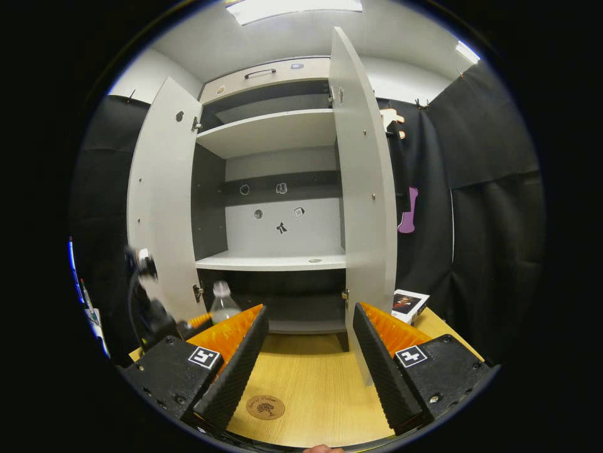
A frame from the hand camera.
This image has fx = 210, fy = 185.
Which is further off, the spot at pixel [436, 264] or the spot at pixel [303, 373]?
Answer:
Looks like the spot at pixel [436, 264].
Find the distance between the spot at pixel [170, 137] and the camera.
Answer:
Its depth is about 18.0 inches.
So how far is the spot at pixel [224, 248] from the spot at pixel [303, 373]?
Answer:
Around 26.5 inches.
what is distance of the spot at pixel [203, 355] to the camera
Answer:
2.5 inches, roughly.
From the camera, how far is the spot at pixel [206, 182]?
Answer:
28.2 inches.
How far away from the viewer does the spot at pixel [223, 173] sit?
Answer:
About 33.7 inches.
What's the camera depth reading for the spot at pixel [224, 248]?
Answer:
That's 34.0 inches.
